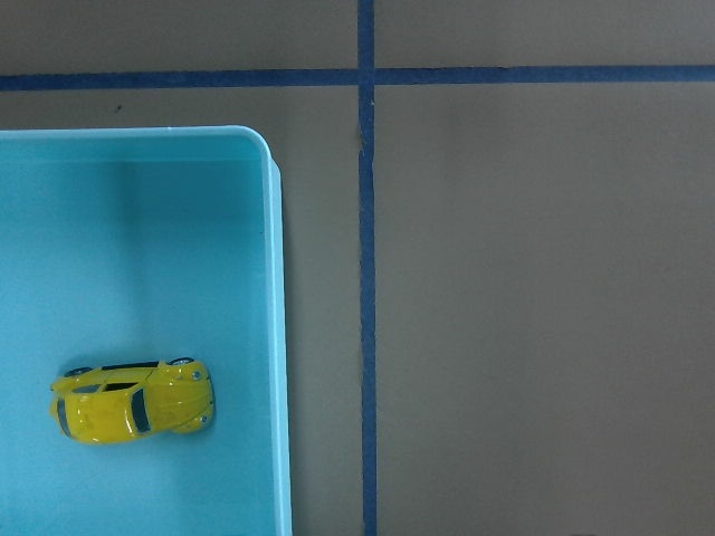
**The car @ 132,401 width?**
5.1 centimeters

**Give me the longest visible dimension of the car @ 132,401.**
10.2 centimeters

